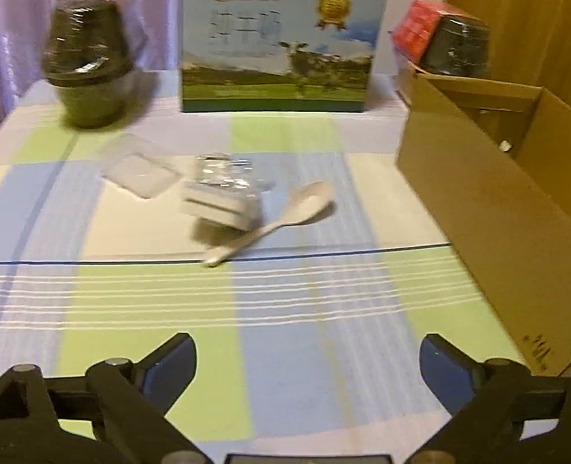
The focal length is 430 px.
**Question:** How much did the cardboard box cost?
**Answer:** I can't tell the price of the box from a photo.

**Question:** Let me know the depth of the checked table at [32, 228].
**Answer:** 38.9 cm

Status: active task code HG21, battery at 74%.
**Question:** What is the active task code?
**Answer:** The task code is HG21.

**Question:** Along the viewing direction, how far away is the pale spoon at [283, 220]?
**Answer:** 42.7 cm

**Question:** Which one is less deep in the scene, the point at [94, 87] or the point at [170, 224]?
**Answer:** The point at [170, 224]

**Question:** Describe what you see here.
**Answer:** A gripper reaches over a table with a colourful checked covering, where several household items are laid out near a cardboard box.

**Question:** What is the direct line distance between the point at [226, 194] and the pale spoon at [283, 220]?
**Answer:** 8.1 cm

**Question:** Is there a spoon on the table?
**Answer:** Yes, a pale spoon is lying on the table.

